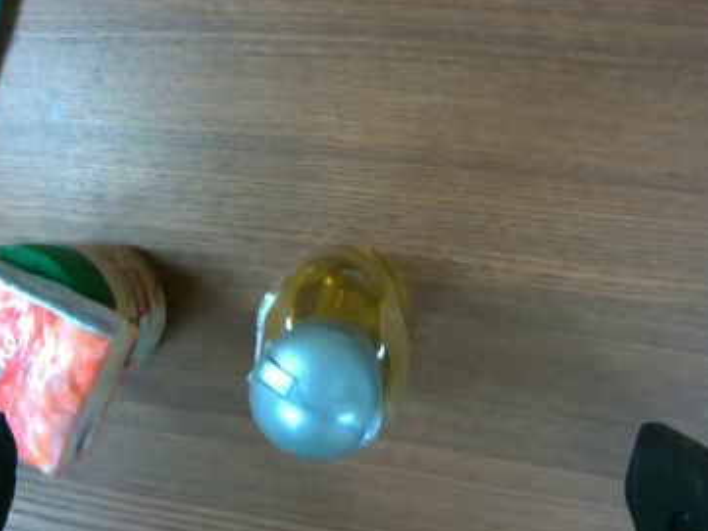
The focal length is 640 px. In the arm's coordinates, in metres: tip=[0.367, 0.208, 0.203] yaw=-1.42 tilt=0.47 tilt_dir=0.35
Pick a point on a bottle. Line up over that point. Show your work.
Bottle: pixel (334, 316)
Spot straight below the gripper: (342, 382)
Offset right in the image ≈ -0.004 m
Offset up in the image ≈ 0.012 m
Image right, in the arm's axes = (cos(yaw), sin(yaw)) = (cos(-1.42), sin(-1.42)) = (0.150, -0.989)
Image up, in the arm's axes = (-sin(yaw), cos(yaw)) = (0.989, 0.150)
Move = offset right * image right + offset up * image up = -0.004 * (0.150, -0.989) + 0.012 * (0.989, 0.150) = (0.011, 0.006) m
Goal = tip + move = (0.367, 0.208) + (0.011, 0.006) = (0.378, 0.214) m
Length of the move = sqrt(0.011^2 + 0.006^2) = 0.013 m
Lined up before the move (within 0.02 m)? 0.013 < 0.02, so yes
